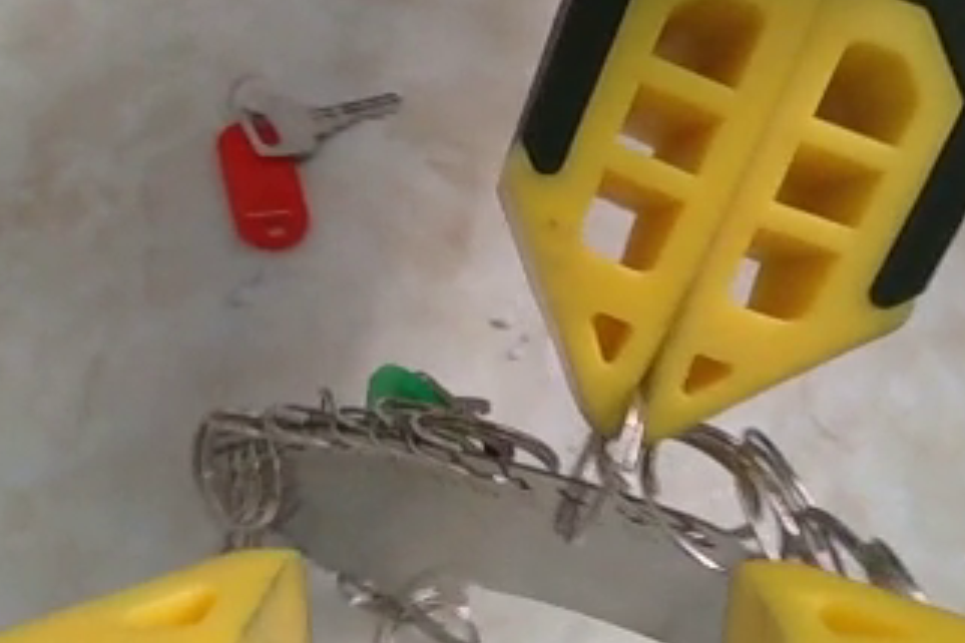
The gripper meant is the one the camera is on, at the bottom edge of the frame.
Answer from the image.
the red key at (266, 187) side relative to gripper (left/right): Left.
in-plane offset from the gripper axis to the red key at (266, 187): 0.07 metres left; 0.08 metres down.
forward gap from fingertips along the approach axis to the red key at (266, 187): 0.24 metres.
